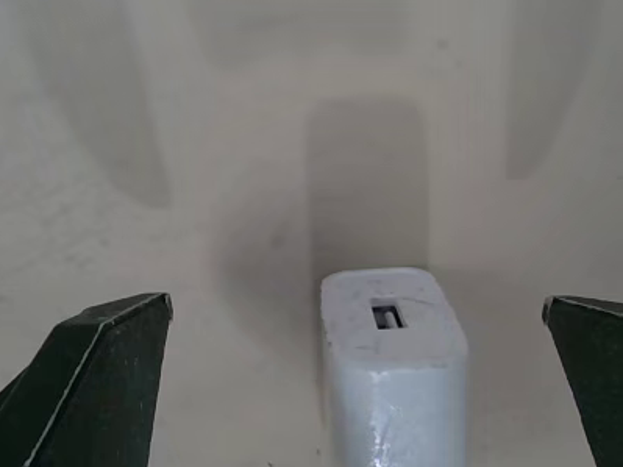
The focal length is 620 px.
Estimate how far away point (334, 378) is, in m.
0.105
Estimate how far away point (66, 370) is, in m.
0.069
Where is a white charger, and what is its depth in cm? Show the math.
Position in the image: (395, 341)
Edge pixels: (332, 429), (464, 422)
Span in the image = √((464 − 332)² + (429 − 422)²) = 132 px
Physical span ≈ 2.3 cm
Distance from the camera = focal length × physical span / span in the image = 620 × 2.3 / 132 = 10.8 cm
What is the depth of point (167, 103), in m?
0.119
